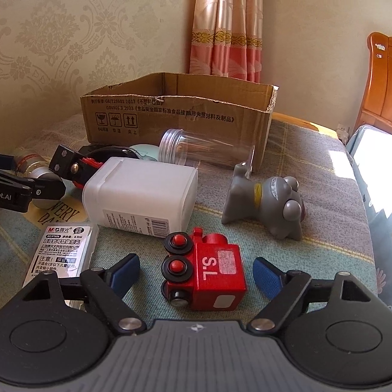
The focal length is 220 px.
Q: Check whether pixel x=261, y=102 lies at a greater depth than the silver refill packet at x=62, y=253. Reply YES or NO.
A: YES.
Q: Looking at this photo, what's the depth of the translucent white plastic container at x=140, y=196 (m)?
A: The translucent white plastic container at x=140, y=196 appears at a camera distance of 0.160 m.
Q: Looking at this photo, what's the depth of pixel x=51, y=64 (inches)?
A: Pixel x=51, y=64 appears at a camera distance of 13.1 in.
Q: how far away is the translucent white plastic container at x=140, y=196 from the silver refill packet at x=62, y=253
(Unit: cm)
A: The actual distance between the silver refill packet at x=62, y=253 and the translucent white plastic container at x=140, y=196 is close to 7.7 cm.
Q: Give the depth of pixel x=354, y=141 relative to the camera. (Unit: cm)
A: In camera coordinates, pixel x=354, y=141 has a depth of 102.8 cm.
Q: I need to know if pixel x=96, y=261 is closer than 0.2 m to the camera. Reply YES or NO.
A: YES.
